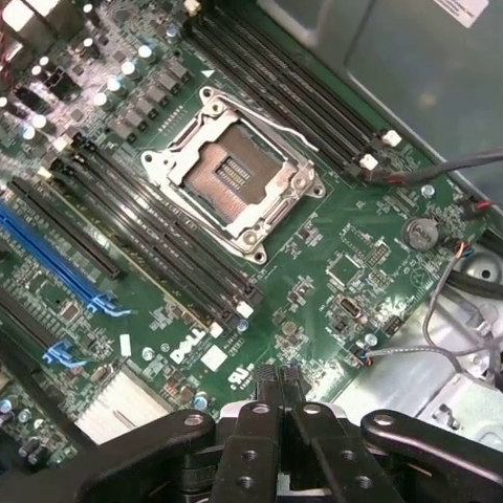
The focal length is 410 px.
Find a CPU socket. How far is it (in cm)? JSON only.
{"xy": [231, 172], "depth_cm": 26.1}
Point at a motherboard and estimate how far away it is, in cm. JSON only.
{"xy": [156, 225], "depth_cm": 25.9}
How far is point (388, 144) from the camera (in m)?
0.248
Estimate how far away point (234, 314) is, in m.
0.247
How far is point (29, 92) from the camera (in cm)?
25.3
